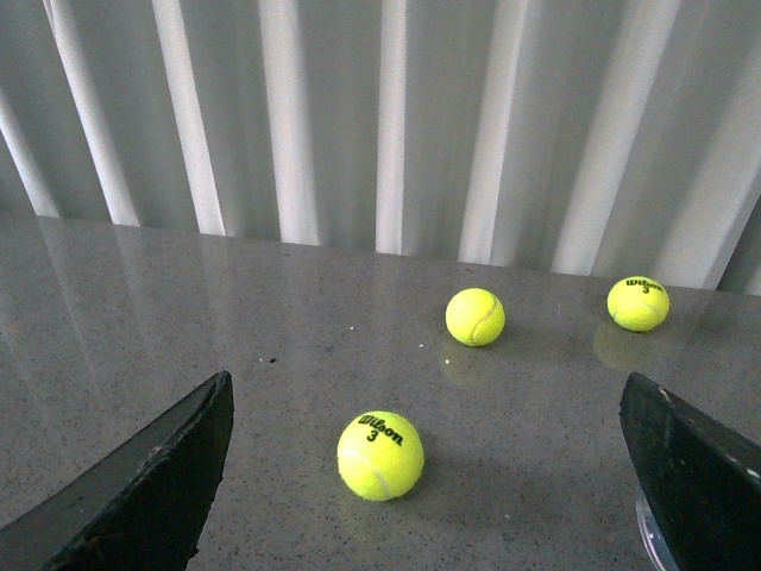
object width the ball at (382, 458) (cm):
6.6
